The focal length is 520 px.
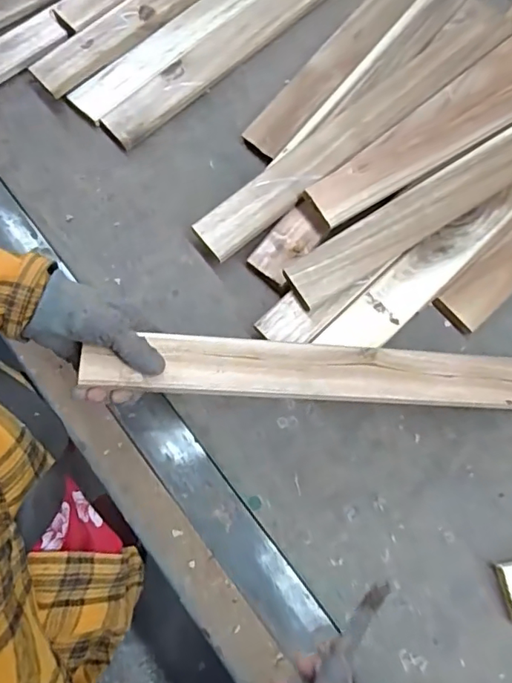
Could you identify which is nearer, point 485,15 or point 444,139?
point 444,139

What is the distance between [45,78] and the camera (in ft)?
1.823

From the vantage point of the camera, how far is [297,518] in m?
0.514

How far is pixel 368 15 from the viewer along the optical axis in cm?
62.8

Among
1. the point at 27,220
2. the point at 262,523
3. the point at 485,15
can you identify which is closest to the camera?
the point at 262,523

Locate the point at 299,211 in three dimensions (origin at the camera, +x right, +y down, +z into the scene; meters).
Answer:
(0.048, -0.145, 0.566)

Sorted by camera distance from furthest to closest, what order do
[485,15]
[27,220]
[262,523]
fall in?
[485,15]
[27,220]
[262,523]

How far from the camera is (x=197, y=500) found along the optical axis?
0.512m

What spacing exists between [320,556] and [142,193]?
0.414m

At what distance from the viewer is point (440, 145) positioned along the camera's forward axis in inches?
21.93

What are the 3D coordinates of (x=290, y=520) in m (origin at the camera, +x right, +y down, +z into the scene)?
(0.031, 0.166, 0.513)

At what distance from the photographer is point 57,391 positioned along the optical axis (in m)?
0.528

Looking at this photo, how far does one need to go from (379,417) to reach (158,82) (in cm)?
45.6

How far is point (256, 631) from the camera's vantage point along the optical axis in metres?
0.497

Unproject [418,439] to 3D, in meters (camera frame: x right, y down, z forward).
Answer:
(0.160, 0.095, 0.538)

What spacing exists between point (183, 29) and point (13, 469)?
53.7 centimetres

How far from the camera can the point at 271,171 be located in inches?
22.04

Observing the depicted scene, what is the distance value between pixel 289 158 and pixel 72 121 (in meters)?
0.268

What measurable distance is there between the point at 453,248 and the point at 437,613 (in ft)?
1.136

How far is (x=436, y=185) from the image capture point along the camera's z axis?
54.8 cm

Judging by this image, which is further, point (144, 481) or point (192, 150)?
point (192, 150)

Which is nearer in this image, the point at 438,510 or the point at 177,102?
the point at 438,510

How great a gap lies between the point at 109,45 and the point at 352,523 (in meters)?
0.590
